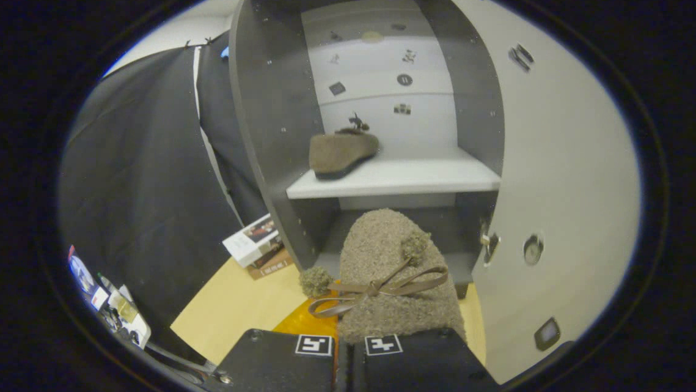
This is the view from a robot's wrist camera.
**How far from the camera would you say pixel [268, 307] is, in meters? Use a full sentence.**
The estimated depth of pixel [268, 307] from the camera is 0.422 meters.

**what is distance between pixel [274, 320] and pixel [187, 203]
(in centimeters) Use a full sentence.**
A straight line from pixel [274, 320] to pixel [187, 203] would be 68.9 centimeters long.

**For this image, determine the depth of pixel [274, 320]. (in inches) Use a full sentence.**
The distance from the camera to pixel [274, 320] is 14.8 inches.

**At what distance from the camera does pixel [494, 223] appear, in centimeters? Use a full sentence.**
In camera coordinates, pixel [494, 223] has a depth of 24.4 centimeters.

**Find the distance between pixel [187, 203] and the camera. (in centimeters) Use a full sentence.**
From the viewpoint of this photo, pixel [187, 203] is 66.0 centimeters away.

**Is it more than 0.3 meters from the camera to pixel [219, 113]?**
Yes

